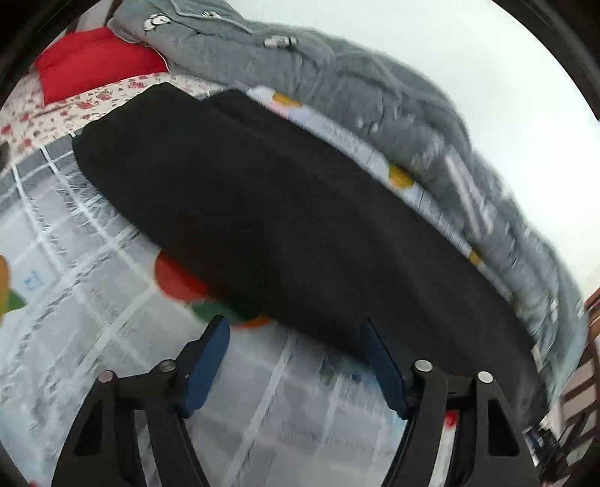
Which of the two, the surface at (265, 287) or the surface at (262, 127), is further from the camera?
the surface at (262, 127)

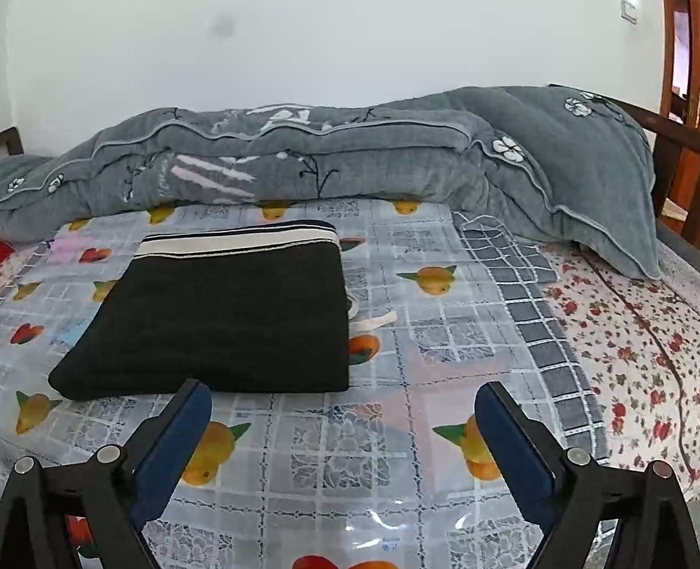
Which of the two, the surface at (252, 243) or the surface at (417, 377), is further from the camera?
the surface at (252, 243)

